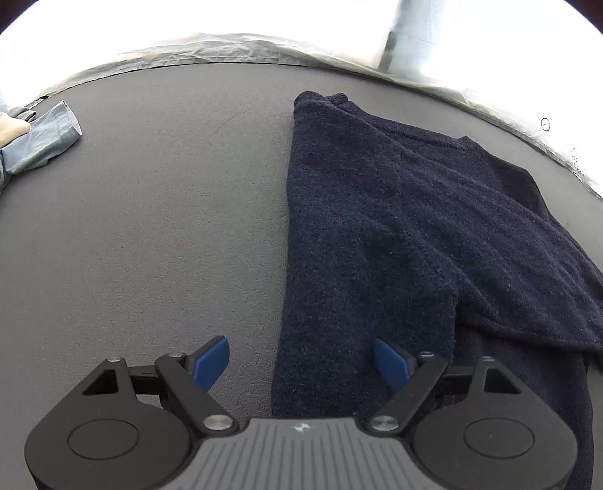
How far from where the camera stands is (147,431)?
0.05 meters

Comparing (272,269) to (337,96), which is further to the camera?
(337,96)

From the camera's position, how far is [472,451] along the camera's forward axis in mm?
44

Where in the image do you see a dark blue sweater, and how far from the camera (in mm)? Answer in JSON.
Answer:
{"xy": [396, 234], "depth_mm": 183}

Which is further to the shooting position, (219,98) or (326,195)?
(219,98)

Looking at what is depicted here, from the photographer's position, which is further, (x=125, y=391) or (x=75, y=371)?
(x=75, y=371)

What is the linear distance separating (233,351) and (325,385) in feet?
0.22

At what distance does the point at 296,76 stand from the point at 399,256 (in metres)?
0.31

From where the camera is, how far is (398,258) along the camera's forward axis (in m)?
0.18

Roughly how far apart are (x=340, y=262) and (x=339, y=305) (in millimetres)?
27

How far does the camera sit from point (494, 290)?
0.18 m

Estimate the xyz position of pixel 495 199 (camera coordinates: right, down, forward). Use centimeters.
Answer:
(20.6, -7.9, 23.9)

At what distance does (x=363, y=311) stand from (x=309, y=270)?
39 millimetres

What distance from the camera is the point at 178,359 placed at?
0.10 metres

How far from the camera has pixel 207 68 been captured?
32.4cm

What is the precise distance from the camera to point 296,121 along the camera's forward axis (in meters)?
0.25

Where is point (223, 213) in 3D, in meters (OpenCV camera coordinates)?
(-0.061, -0.047, 0.213)

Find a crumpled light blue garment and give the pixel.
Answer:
(42, 140)

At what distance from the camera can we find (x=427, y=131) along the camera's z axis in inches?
10.96
